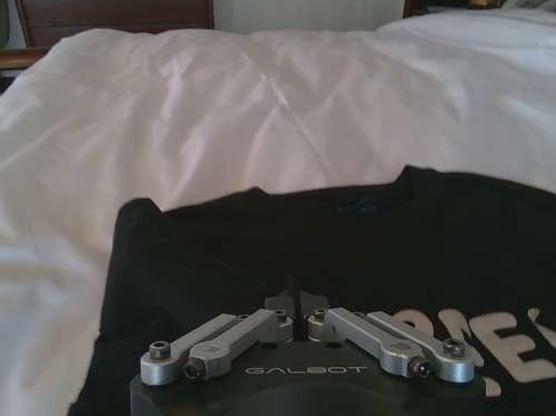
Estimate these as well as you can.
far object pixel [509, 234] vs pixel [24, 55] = Pixel [24, 55]
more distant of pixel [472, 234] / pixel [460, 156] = Pixel [460, 156]
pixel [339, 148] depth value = 0.552 meters
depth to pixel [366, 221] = 0.394 meters
